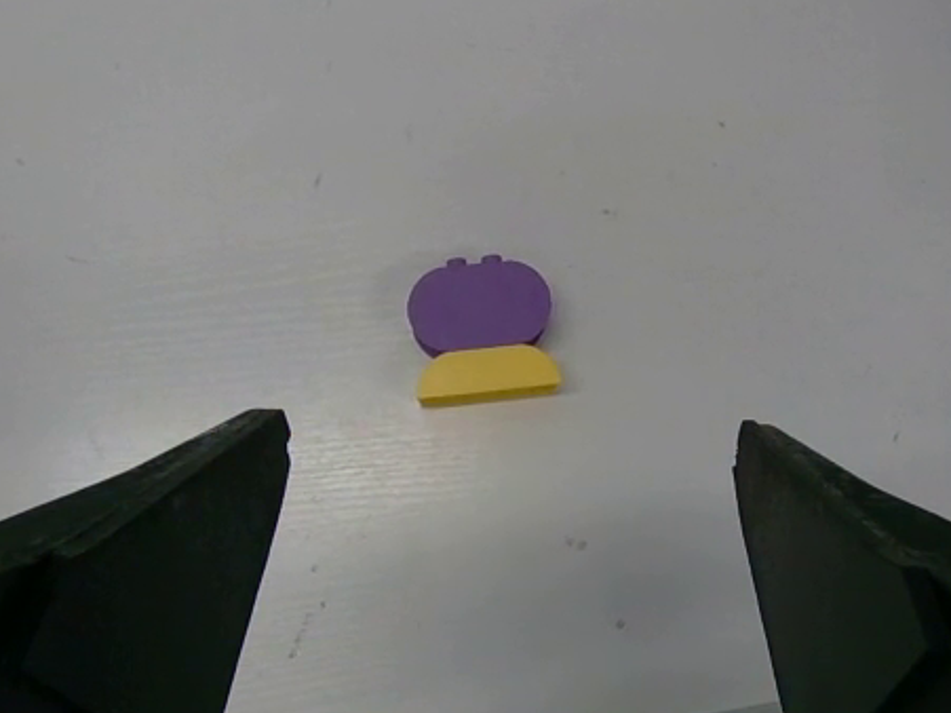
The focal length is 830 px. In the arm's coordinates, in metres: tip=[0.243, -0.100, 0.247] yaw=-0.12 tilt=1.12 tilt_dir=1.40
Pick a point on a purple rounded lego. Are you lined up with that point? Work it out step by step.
Purple rounded lego: at (481, 304)
Where the gripper would land if it went straight down: (473, 500)
Error right in the picture ≈ 0.001 m
Error up in the picture ≈ 0.083 m
Picture right, in the arm's axes = (cos(yaw), sin(yaw)) = (cos(-0.12), sin(-0.12)) = (0.993, -0.120)
Picture up, in the arm's axes = (-sin(yaw), cos(yaw)) = (0.120, 0.993)
Move = error right × picture right + error up × picture up = 0.001 × (0.993, -0.120) + 0.083 × (0.120, 0.993) = (0.011, 0.082) m
Goal = tip + move = (0.243, -0.100) + (0.011, 0.082) = (0.254, -0.018) m
Distance to move = √(0.011² + 0.082²) = 0.083 m
Lined up (within 0.02 m)? 0.083 ≥ 0.02, so no
